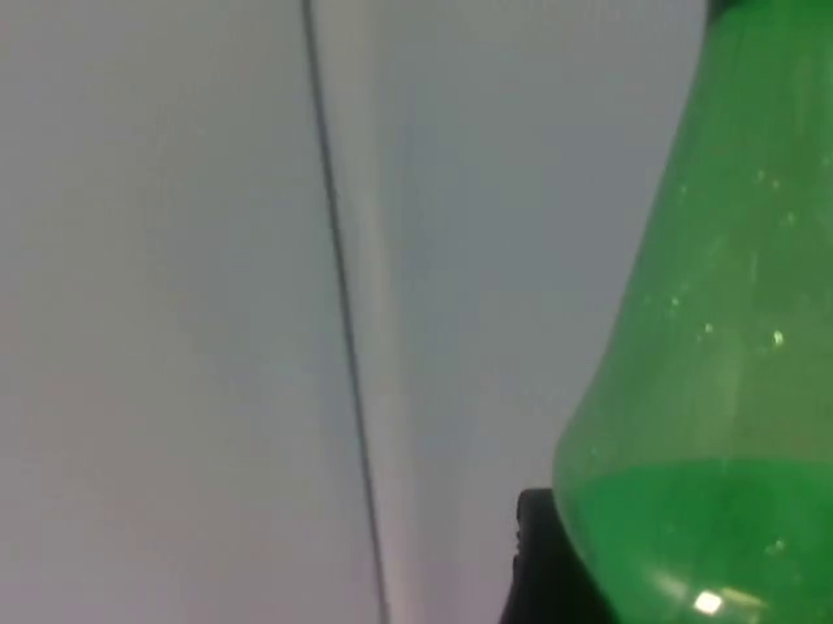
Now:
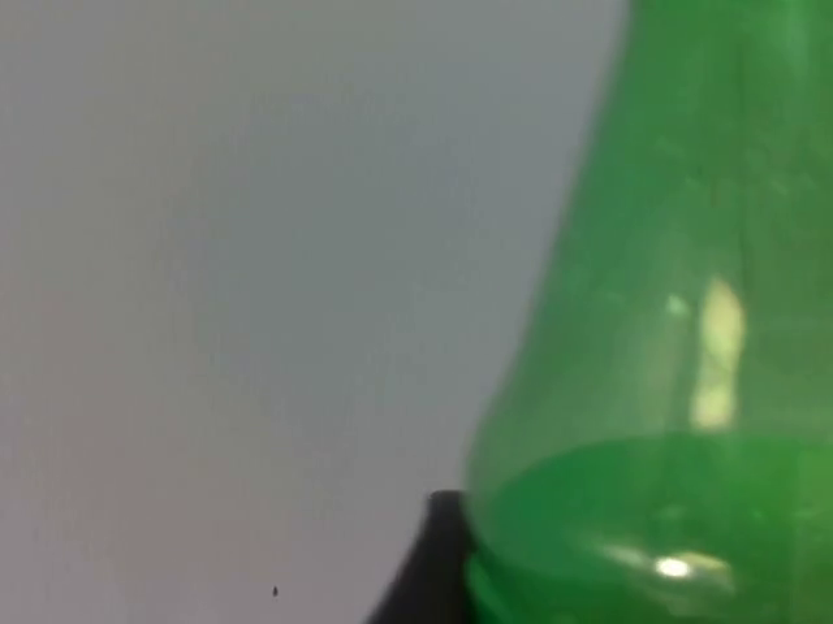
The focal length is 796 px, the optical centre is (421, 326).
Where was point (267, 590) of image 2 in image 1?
out of view
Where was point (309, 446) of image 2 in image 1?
out of view
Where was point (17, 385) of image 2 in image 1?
out of view
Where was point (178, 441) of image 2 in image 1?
out of view
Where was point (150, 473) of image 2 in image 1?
out of view
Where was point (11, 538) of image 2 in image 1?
out of view
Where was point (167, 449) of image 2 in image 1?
out of view
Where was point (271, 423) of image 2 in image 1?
out of view
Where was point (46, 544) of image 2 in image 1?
out of view
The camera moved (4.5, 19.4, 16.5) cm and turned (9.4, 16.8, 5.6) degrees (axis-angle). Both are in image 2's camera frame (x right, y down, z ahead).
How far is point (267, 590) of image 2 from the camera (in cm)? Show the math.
In image 1: out of view, so can't triangulate
Depth by eye ≈ 23.9 cm
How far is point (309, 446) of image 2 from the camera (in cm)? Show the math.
In image 1: out of view, so can't triangulate
Depth by eye ≈ 24.2 cm
